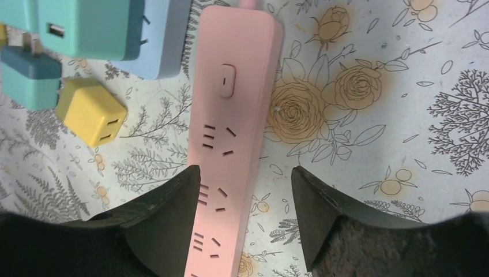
Query: Seen from the camera, to align the gripper with the teal block-shaped USB charger plug @ 15,18, should I move the teal block-shaped USB charger plug @ 15,18 left or right?
Result: Right.
Query: With image x growing to the right, if the target is the pink power strip and the gripper is at the teal block-shaped USB charger plug @ 15,18, is the error (target x minus gripper x) positive or negative?
Result: Positive.
Query: For an observer opposite the camera and looking at it, does the yellow plug @ 92,113 appear to the right of the pink power strip?
Result: Yes.
Query: A scan reads the image's pixels row by row starting from the top. Which does it reach first, the pink power strip or the yellow plug @ 92,113?
Result: The pink power strip.
Query: Going to the yellow plug @ 92,113 and then back again, does the gripper move rightward first, in the camera's view?
Result: No.
